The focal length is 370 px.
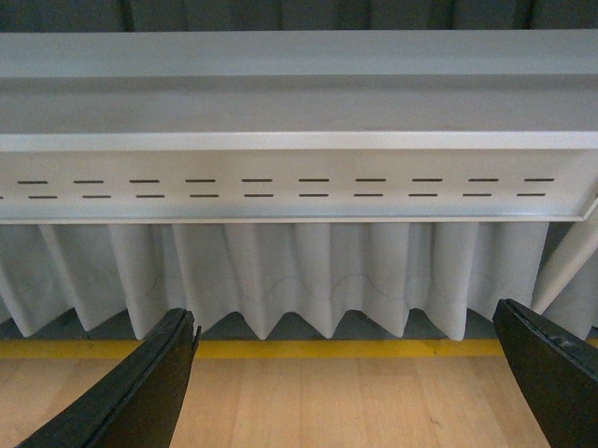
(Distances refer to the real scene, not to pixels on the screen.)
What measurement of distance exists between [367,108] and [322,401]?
1.750 feet

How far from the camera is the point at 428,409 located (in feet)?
2.228

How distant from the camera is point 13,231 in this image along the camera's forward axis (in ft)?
2.289

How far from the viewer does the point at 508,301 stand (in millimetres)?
93

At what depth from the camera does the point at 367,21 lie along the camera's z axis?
1.669ft

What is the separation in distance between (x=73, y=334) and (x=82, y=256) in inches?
8.64

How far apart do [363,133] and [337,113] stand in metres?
0.041

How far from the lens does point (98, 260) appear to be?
72.5 centimetres

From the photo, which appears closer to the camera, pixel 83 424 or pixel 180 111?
pixel 83 424

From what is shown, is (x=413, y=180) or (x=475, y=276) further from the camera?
(x=475, y=276)

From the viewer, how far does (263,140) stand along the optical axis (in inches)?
18.11

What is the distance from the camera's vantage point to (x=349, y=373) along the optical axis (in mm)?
736

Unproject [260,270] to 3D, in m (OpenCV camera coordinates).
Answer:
(-0.073, 0.077, 0.691)

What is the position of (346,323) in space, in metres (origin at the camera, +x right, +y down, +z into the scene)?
(0.103, 0.209, 0.818)

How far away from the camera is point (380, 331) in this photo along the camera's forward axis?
810mm

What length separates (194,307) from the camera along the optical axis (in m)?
0.719

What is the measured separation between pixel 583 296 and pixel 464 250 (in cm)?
22.0

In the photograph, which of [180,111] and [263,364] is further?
[263,364]

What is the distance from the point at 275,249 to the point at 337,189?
0.642 feet

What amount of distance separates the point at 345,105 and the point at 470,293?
44.4 cm

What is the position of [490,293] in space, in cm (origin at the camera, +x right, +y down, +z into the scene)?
(37.1, 12.7, 71.9)

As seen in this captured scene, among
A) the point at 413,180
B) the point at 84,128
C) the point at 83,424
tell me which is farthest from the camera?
the point at 413,180

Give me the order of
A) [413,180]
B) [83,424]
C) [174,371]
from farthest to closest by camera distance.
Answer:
1. [413,180]
2. [174,371]
3. [83,424]
